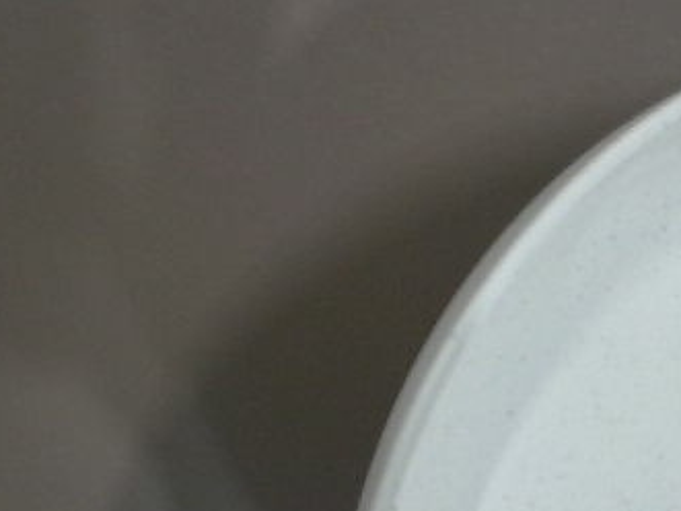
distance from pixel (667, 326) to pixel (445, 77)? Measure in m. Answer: 0.062 meters
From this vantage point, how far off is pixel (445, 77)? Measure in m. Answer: 0.189 meters
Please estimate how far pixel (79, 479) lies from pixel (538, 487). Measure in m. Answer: 0.087 meters
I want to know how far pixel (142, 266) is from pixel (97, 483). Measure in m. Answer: 0.045 meters
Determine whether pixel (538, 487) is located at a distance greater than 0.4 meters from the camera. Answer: No
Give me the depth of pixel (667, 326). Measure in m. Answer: 0.183 meters
